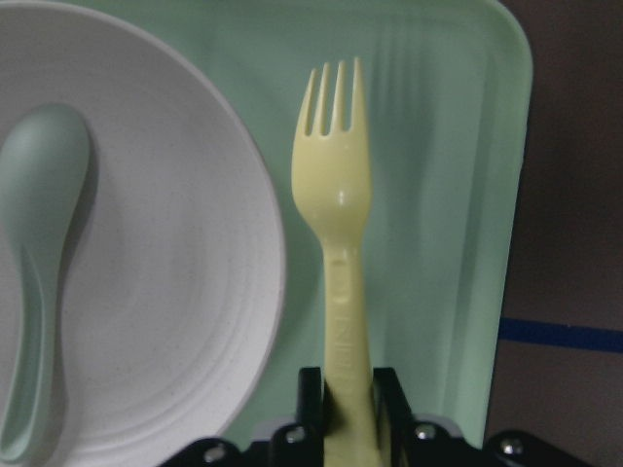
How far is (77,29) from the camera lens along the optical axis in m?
0.170

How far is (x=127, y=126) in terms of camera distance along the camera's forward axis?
18.8 centimetres

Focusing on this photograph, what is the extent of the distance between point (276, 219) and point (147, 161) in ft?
0.218

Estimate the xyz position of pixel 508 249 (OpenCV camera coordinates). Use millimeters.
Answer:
(84, 6, 193)

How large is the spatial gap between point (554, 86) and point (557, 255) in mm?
73

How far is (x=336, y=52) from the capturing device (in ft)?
0.625

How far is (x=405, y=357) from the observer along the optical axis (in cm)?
19.8

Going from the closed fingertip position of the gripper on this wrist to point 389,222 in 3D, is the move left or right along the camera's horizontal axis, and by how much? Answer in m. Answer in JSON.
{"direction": "right", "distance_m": 0.021}

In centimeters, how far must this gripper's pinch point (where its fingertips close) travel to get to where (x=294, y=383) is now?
4.6

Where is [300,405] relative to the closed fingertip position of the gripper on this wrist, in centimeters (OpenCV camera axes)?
(-1.6, -0.9, -3.2)

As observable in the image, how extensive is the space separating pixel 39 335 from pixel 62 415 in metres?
0.037

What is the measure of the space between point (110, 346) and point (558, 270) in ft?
0.654

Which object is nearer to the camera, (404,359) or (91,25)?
(91,25)

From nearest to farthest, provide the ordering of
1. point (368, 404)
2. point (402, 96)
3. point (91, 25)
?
point (368, 404) → point (91, 25) → point (402, 96)

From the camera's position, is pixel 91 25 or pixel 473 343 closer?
pixel 91 25

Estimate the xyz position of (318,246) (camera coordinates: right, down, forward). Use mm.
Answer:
(3, 5, 198)

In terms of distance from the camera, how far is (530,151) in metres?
0.194

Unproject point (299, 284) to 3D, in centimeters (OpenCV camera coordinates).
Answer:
(-0.6, 2.2, 19.8)

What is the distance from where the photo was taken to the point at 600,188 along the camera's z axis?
0.639ft

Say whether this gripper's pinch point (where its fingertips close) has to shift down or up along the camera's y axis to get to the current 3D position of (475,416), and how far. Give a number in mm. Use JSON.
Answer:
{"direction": "down", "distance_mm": 21}

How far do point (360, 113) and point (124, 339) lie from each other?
13.9cm

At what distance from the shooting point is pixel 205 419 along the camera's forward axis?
0.181 metres

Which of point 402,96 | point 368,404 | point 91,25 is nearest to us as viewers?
point 368,404

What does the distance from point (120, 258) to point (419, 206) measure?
0.429 feet

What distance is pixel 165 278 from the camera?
0.641 ft

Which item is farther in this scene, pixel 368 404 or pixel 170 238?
pixel 170 238

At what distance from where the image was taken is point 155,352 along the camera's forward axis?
0.649 ft
